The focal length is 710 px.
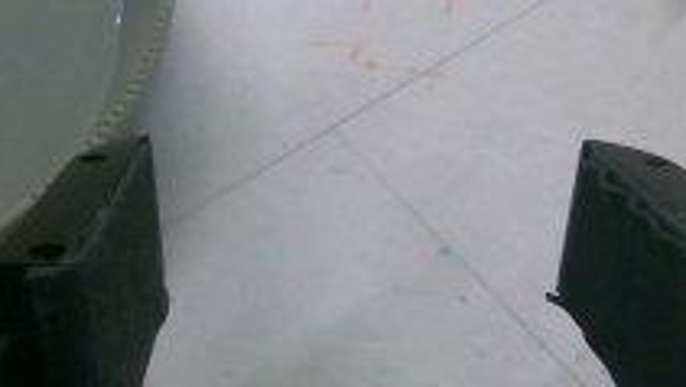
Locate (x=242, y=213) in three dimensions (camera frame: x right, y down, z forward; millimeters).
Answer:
(-23, 5, 158)

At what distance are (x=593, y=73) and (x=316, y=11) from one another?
7.4 cm

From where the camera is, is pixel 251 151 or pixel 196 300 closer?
pixel 196 300

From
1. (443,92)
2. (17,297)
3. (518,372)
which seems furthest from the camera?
(443,92)

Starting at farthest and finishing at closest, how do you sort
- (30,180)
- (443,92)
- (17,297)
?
(443,92) > (30,180) > (17,297)

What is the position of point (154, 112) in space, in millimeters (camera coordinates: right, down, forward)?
(-46, -20, 173)

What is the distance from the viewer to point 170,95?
0.580ft

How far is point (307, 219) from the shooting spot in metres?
0.158

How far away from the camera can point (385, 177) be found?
0.544 feet

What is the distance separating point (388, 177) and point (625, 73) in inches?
2.81

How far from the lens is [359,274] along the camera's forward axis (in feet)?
0.495

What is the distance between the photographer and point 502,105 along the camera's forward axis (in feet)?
0.590

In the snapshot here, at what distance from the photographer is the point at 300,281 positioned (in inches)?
5.87

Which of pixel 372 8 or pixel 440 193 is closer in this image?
pixel 440 193

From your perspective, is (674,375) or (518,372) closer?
(674,375)

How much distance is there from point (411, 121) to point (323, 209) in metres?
0.034

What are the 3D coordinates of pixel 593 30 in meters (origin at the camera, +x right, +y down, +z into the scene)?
(0.067, -0.043, 0.195)

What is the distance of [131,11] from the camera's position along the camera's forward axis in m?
0.186

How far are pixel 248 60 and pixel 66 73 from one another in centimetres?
4.6

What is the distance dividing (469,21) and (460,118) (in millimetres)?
34

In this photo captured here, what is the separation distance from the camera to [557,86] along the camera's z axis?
0.604ft

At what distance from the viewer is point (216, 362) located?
138 mm

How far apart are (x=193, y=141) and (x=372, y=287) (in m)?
0.057
